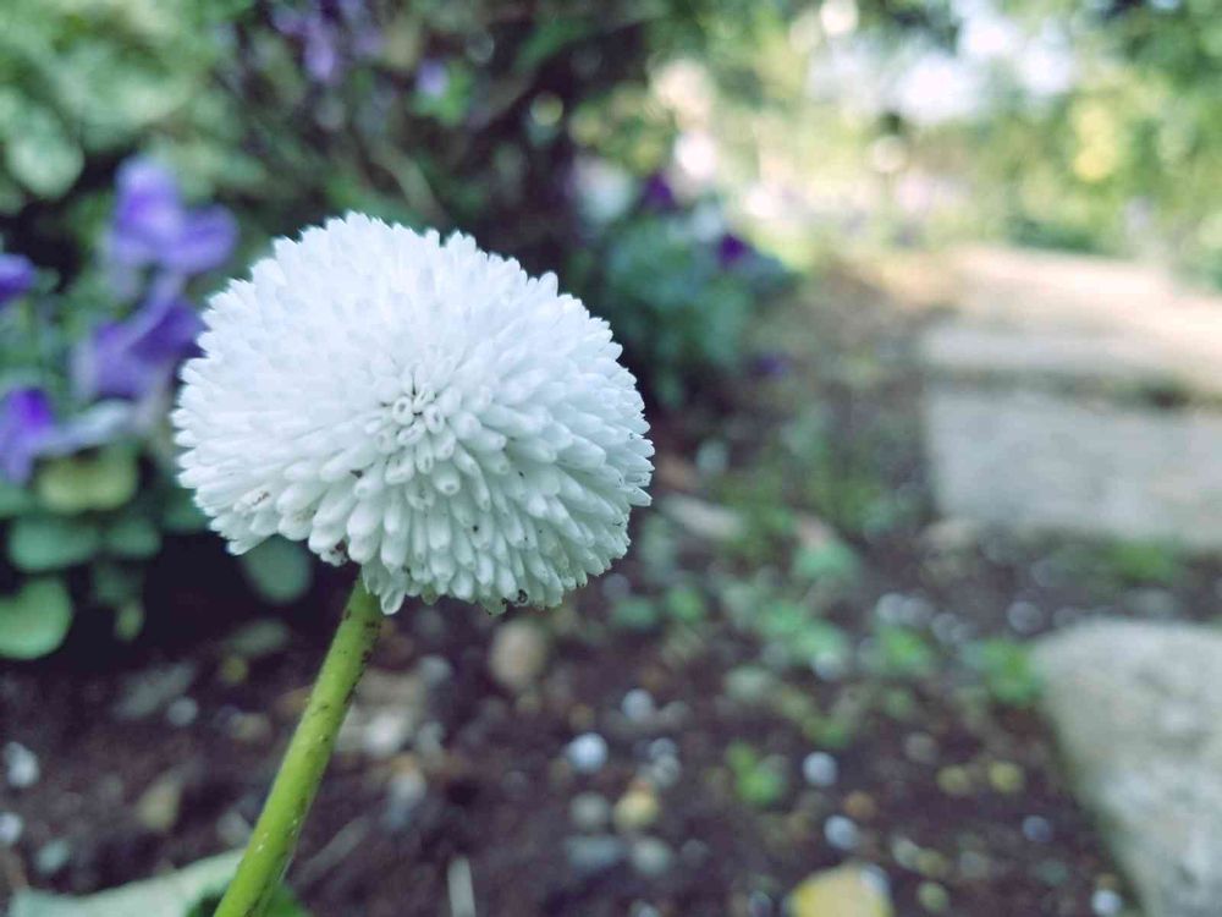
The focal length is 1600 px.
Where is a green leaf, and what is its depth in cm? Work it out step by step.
Location: (89, 481)
Endpoints: (38, 492), (138, 471)
Size in the image = sqrt((138 - 38)^2 + (492 - 471)^2) = 102 px
True size ≈ 2.8 cm
Depth = focal length * true size / size in the image = 1600 * 2.8 / 102 = 43.9 cm
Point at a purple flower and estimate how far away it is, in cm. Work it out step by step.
Location: (137, 351)
Endpoints: (76, 388), (198, 314)
Size in the image = sqrt((198 - 76)^2 + (388 - 314)^2) = 143 px
True size ≈ 4.0 cm
Depth = focal length * true size / size in the image = 1600 * 4.0 / 143 = 44.8 cm
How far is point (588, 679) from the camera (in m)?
0.506
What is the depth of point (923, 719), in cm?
51.2
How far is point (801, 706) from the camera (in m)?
0.511
